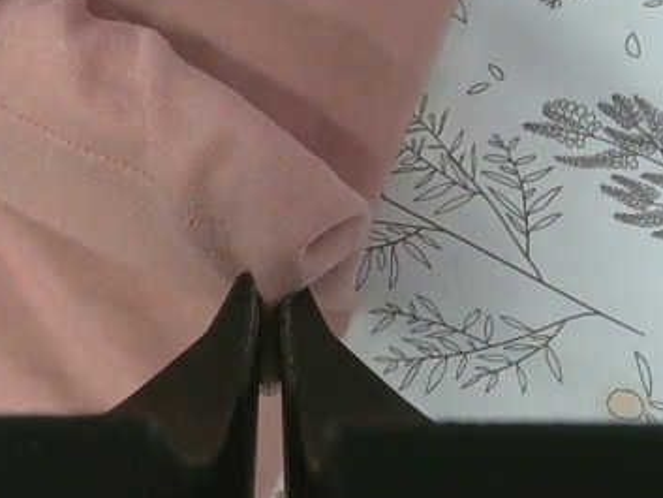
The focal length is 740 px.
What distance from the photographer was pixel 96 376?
202mm

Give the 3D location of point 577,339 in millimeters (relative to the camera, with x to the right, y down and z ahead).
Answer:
(59, 21, 185)

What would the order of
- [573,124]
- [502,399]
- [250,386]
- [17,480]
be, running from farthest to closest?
[502,399], [573,124], [250,386], [17,480]

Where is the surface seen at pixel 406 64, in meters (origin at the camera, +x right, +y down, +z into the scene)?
(0.018, -0.044, 0.174)

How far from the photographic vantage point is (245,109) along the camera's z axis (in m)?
0.155

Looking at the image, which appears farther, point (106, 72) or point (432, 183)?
point (432, 183)

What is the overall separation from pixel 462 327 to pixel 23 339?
119 mm

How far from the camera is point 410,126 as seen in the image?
181mm

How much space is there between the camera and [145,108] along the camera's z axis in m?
0.152

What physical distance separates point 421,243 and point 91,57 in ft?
0.298

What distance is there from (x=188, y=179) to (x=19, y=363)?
92mm

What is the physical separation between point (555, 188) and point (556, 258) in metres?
0.017

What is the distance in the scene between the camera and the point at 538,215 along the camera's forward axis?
18.0 cm

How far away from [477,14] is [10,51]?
10.7 centimetres

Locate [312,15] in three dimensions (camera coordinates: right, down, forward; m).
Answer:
(-0.005, -0.056, 0.174)

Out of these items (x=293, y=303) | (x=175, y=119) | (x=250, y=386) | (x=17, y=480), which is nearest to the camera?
(x=17, y=480)

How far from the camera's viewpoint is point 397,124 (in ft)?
0.587

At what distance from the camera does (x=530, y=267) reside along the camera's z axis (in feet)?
0.601

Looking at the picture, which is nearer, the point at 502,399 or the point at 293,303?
the point at 293,303

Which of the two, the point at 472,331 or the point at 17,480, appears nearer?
the point at 17,480

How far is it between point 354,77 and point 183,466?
5.70 inches

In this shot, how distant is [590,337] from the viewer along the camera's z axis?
0.605 feet

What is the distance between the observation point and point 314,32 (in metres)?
0.176
